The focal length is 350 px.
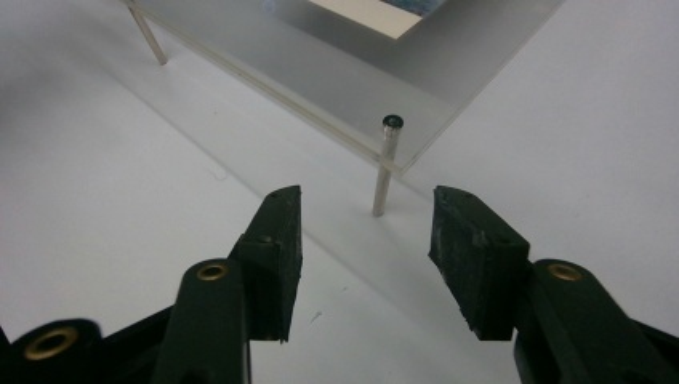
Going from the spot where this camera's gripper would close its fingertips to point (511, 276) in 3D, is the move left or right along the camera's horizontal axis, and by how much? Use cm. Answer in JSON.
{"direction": "right", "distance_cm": 2.7}

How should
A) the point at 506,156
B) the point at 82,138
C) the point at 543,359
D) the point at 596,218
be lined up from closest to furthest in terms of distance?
the point at 543,359 → the point at 596,218 → the point at 506,156 → the point at 82,138

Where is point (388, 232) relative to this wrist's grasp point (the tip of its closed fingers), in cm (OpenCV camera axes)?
(1.7, 1.5, 7.0)

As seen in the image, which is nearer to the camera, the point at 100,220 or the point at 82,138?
the point at 100,220

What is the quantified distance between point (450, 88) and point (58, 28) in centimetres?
35.1

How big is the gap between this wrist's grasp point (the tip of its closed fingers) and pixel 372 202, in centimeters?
8.0

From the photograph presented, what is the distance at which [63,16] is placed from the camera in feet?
1.057

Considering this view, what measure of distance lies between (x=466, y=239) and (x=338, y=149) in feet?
0.455

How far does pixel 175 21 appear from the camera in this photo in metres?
0.293

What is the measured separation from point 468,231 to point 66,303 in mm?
223

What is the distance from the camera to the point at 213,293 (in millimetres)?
63

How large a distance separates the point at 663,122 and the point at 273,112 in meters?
0.224

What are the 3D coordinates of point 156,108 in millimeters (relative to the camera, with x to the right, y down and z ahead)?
(-132, -61, 251)

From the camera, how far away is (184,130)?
236mm

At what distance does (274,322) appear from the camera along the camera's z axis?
0.075m

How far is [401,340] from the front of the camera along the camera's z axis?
159 mm

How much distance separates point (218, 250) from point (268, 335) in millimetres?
128

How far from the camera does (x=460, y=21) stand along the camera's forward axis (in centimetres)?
24.1

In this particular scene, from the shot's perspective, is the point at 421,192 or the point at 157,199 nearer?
the point at 421,192

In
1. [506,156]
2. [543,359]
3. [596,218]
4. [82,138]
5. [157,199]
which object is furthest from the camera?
[82,138]

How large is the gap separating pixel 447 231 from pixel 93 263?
208 millimetres

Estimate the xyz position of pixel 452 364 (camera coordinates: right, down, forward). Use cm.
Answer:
(5.0, 7.6, 15.2)

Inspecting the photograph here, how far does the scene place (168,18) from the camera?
0.297 m

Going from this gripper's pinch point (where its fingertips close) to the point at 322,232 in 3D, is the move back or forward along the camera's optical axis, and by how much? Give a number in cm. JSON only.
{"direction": "forward", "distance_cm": 7.6}

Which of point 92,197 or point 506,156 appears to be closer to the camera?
point 506,156

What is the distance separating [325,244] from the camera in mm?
185

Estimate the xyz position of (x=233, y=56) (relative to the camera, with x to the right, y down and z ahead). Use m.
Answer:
(-0.080, -0.102, 0.262)
